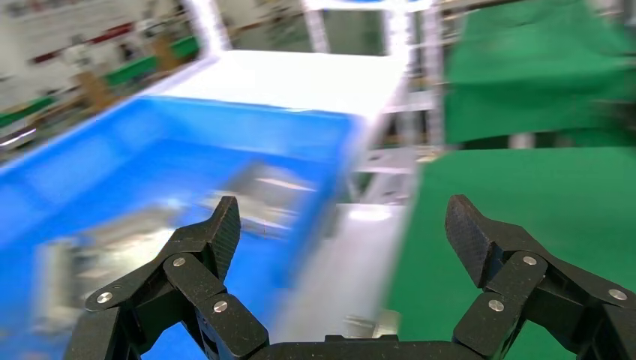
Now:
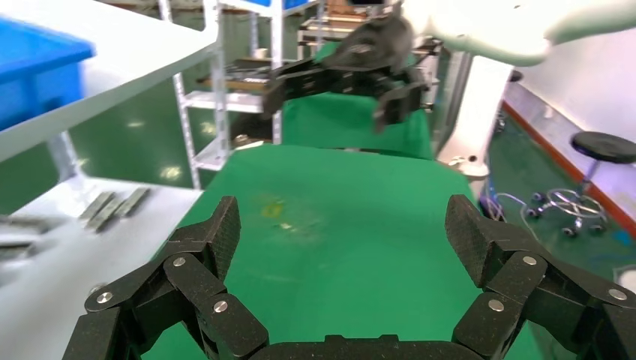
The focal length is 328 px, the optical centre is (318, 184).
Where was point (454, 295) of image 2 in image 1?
out of view
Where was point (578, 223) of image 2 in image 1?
out of view
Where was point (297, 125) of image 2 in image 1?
[461, 116]
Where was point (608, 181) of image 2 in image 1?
out of view
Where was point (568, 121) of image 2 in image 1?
out of view
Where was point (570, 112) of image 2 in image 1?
out of view
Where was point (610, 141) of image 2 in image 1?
out of view
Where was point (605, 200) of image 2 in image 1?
out of view
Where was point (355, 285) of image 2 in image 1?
out of view
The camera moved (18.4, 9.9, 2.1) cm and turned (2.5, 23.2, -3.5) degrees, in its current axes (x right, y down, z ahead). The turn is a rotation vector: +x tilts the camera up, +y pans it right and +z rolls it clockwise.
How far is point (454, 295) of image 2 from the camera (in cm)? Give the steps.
Same point in image 1: out of view, so can't triangulate
Depth ≈ 52.1 cm
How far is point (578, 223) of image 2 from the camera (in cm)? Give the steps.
Same point in image 1: out of view, so can't triangulate
Depth ≈ 213.3 cm
